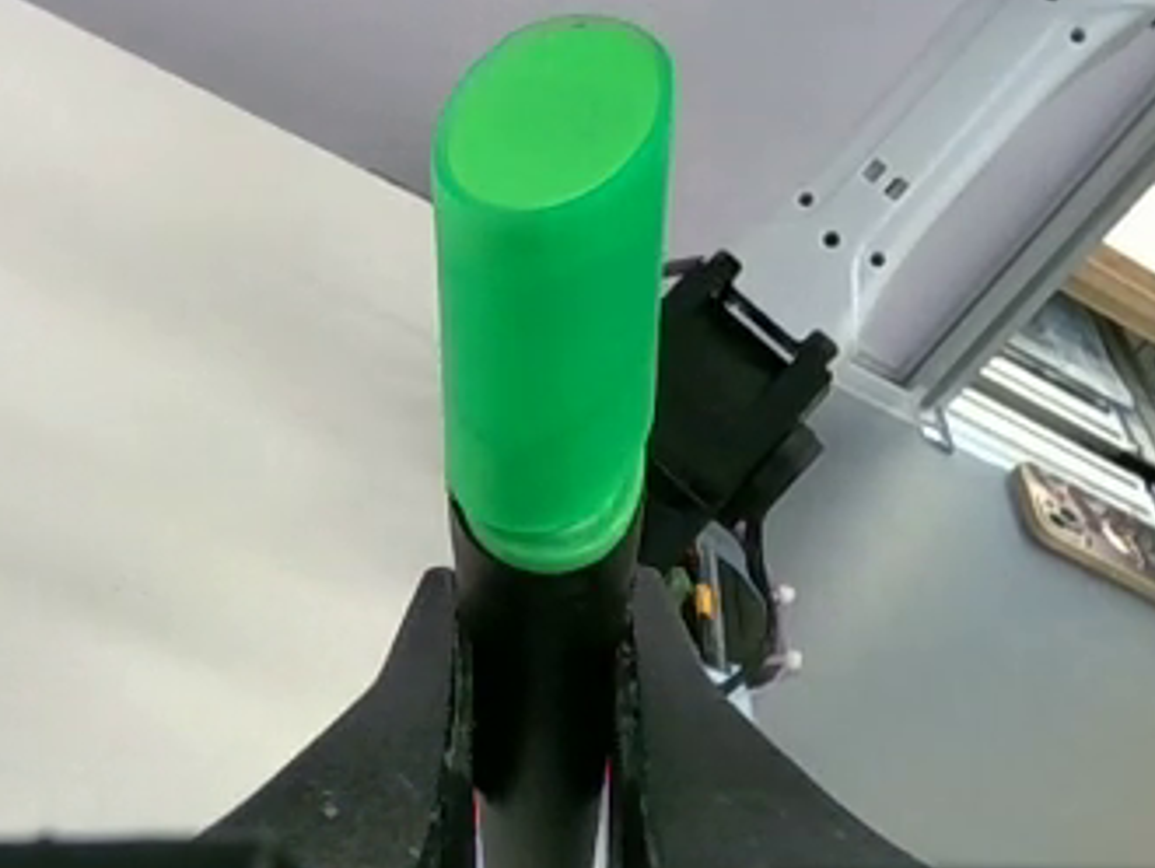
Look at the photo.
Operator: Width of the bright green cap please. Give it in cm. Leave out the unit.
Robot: 1.5
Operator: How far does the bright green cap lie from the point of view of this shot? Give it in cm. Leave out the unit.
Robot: 8.9
